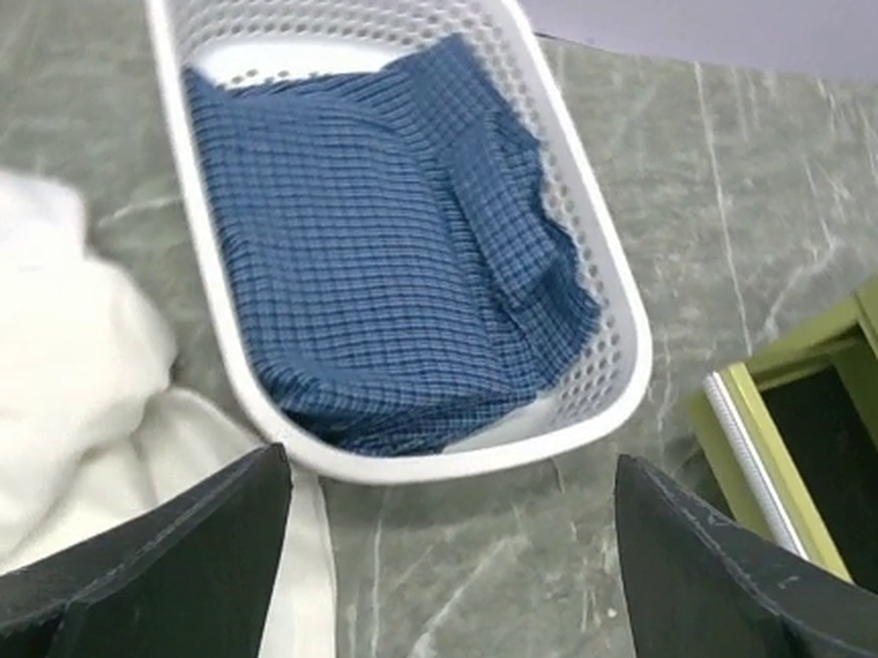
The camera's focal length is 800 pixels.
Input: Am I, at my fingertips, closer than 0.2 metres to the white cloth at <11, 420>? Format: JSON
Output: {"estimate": false}
